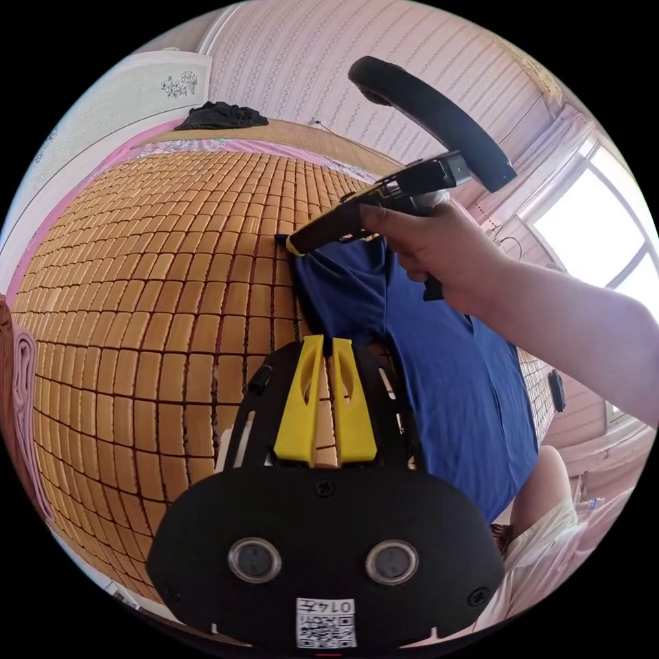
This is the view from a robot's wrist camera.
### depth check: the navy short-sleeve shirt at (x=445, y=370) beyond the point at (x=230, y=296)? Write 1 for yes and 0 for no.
1

